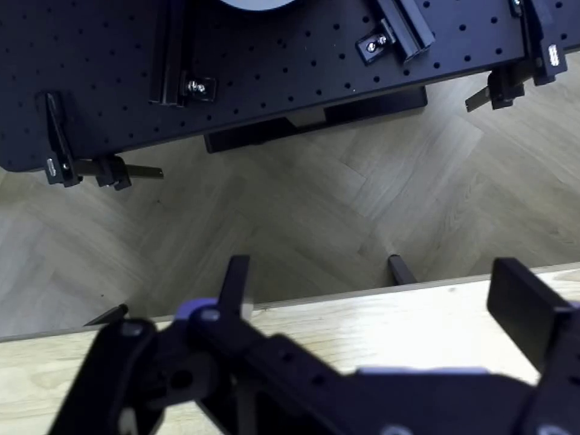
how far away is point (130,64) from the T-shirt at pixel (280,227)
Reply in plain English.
The camera can't see the T-shirt from here.

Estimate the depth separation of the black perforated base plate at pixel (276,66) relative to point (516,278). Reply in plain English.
It's 37.7 centimetres deeper.

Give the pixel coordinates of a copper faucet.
I can't see the copper faucet here.

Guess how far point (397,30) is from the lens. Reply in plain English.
Somewhere near 47.5 centimetres.

